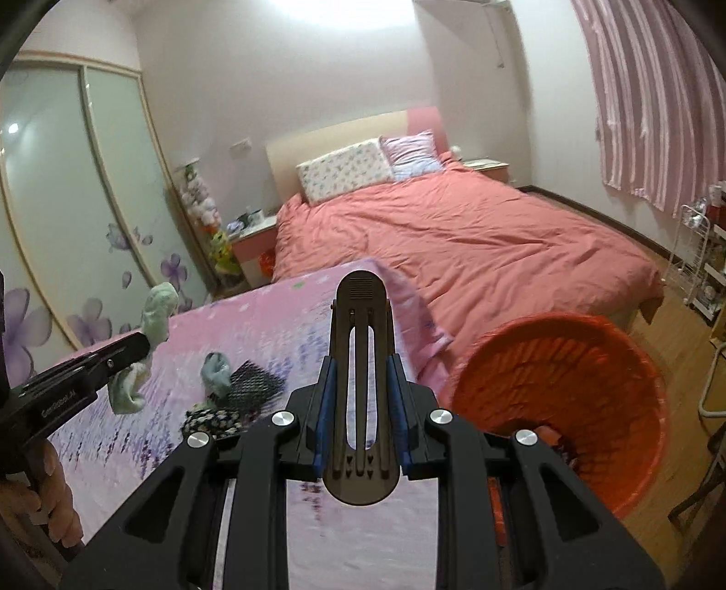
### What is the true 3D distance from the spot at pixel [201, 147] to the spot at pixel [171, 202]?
~0.50 m

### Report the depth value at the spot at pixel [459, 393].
~0.29 m

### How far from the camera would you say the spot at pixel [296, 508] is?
~0.18 m

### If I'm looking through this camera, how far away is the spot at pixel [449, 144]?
~2.15 m

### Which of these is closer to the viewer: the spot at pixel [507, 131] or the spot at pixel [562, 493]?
The spot at pixel [562, 493]

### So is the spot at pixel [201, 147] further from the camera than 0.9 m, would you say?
Yes

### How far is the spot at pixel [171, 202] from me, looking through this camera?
~1.77 m

